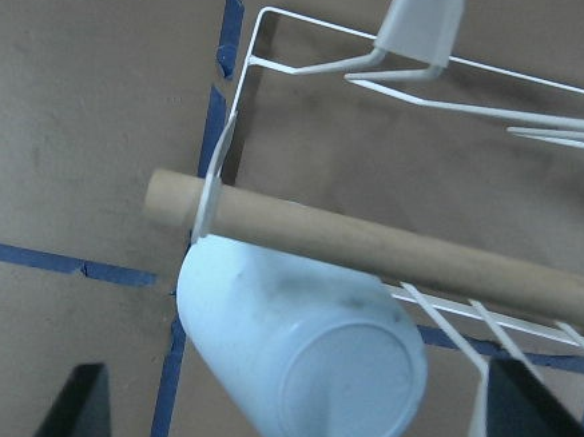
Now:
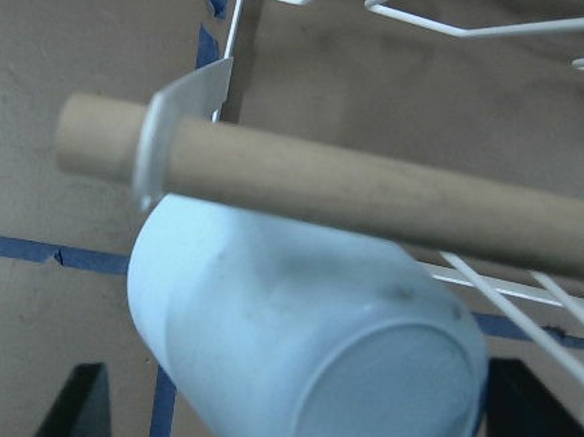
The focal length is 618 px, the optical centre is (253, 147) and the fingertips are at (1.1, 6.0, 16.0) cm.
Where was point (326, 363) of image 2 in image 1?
[302, 348]
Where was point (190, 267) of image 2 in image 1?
[219, 283]
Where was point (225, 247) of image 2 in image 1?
[242, 270]
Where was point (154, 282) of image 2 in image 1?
[194, 293]
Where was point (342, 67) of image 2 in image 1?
[325, 123]
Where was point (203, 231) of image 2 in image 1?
[229, 259]
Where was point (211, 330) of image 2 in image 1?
[231, 326]
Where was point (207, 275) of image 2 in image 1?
[230, 288]
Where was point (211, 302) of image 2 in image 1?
[232, 307]
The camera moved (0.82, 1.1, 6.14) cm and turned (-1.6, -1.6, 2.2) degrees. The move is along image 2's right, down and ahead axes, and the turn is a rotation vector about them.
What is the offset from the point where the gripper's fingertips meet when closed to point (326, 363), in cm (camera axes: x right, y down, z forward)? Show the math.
In image 1: (302, 348)
Lens distortion: small
Without the rotation = (302, 348) rotated by (1.6, 1.6, -2.2) degrees = (326, 327)
Disparity in y = 327 - 363 = -36 px
Pixels from centre = 327 - 147 = 180 px
Depth = (focal length × move down - pixels from centre × move ahead) / disparity = (618 × 1.1 - 180 × 6.14) / (-36) = (679.8 - 1105.2) / (-36) = -425.4 / (-36) = 11.8 cm
Right of the camera = (x - centre x) × depth / focal length = (326 - 253) × 11.8 / 618 = 1.4 cm
Down from the camera = (y - centre y) × depth / focal length = (363 - 147) × 11.8 / 618 = 4.1 cm
Offset = (right, down, depth) - fingertips = (1.4, 4.1, 11.8) - (1.1, 6.0, 16.0) = (0.3, -1.9, -4.2) cm
Between the fingers? no
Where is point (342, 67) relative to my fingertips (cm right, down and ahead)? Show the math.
In image 1: (325, 123)
Lens distortion: small
Without the rotation = (325, 123) rotated by (1.6, 1.6, -2.2) degrees = (341, 102)
Disparity in y = 102 - 67 = 35 px
Pixels from centre = 102 - 147 = -45 px
Depth = (focal length × move down - pixels from centre × move ahead) / disparity = (618 × 1.1 - (-45) × 6.14) / 35 = (679.8 - (-276.3)) / 35 = 956.1 / 35 = 27.3 cm
Right of the camera = (x - centre x) × depth / focal length = (342 - 253) × 27.3 / 618 = 3.9 cm
Down from the camera = (y - centre y) × depth / focal length = (67 - 147) × 27.3 / 618 = -3.5 cm
Offset = (right, down, depth) - fingertips = (3.9, -3.5, 27.3) - (1.1, 6.0, 16.0) = (2.8, -9.5, 11.3) cm
Between the fingers? no
